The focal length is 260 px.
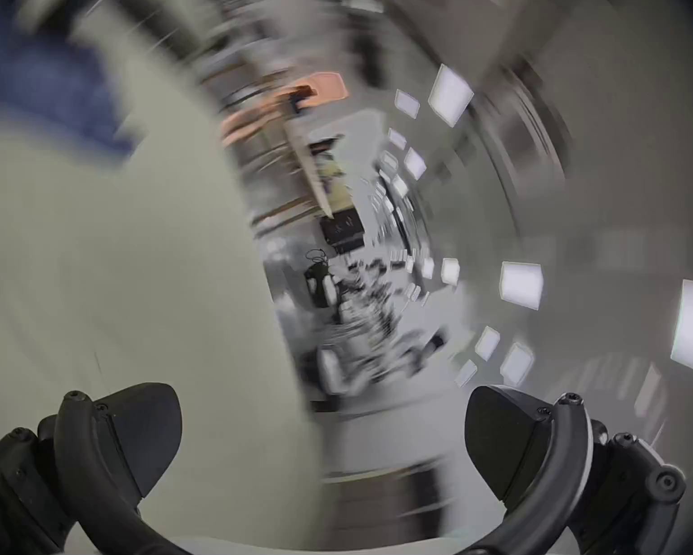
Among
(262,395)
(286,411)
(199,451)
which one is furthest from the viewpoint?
(286,411)

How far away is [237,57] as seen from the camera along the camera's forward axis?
170.9 cm

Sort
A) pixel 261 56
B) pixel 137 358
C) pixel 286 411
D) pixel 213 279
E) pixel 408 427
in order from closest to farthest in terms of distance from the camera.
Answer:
pixel 137 358
pixel 213 279
pixel 286 411
pixel 261 56
pixel 408 427

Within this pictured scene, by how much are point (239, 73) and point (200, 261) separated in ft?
8.630

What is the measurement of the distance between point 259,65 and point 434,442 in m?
4.515

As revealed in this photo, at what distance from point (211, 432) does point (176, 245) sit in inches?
16.92

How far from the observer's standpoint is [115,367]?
262 mm

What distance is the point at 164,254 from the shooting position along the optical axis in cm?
44.2

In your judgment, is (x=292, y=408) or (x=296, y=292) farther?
(x=296, y=292)

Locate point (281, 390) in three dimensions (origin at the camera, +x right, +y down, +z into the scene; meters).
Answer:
(-0.265, 0.475, 0.979)

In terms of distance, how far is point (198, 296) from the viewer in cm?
52.5

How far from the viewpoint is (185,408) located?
1.268 ft

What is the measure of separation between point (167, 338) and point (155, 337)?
31mm

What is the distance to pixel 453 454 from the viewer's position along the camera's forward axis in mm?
2206

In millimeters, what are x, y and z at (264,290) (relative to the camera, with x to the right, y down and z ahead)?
(-327, 53, 993)

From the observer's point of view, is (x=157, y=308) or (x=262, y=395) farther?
(x=262, y=395)

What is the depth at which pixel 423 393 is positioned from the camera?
3410 mm

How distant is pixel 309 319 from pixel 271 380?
2914mm

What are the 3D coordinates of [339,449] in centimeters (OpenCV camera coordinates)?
(-3.9, 197.8, 253.2)

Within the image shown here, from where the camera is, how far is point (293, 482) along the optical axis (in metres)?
0.873

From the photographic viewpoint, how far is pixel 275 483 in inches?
27.73

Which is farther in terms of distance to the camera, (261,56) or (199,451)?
(261,56)

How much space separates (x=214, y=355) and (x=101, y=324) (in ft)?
0.998
